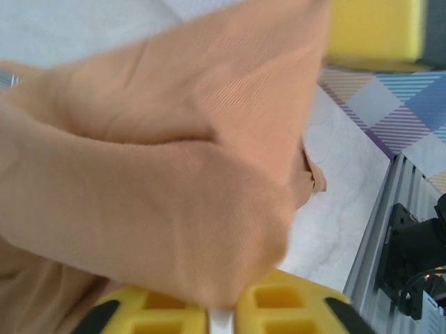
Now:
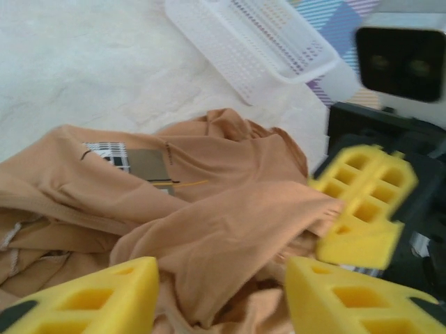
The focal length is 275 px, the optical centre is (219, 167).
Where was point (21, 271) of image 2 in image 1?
out of view
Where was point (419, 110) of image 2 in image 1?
out of view
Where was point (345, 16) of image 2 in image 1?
out of view
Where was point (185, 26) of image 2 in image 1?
out of view
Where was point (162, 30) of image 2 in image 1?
out of view
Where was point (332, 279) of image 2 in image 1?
moved
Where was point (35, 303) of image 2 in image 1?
on the gripper
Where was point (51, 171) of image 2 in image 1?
out of view
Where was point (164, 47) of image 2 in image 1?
[128, 0]
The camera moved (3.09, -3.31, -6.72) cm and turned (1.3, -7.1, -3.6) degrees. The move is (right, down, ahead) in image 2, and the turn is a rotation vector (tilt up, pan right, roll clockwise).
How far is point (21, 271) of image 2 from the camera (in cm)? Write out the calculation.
Same point in image 1: out of view, so can't triangulate
Depth ~ 23.8 cm
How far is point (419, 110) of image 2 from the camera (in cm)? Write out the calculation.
Same point in image 1: out of view, so can't triangulate
Depth ~ 15.8 cm
